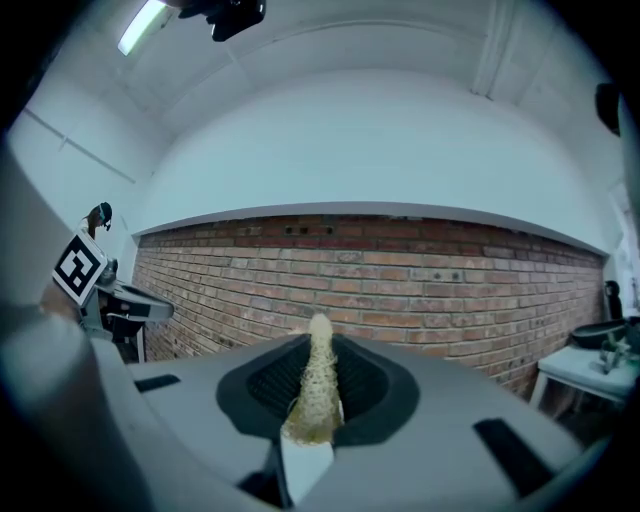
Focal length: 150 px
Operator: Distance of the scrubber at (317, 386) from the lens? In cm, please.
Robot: 8.1 cm
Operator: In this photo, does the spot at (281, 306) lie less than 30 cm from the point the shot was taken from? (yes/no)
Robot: no
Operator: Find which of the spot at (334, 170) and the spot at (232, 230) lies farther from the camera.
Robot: the spot at (232, 230)
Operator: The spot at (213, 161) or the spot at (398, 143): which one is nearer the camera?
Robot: the spot at (398, 143)
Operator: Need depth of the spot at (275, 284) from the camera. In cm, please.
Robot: 64.3 cm
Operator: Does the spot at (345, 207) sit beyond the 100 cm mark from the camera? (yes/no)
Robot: no
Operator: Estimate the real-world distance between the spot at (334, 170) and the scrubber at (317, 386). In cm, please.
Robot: 64.2 cm
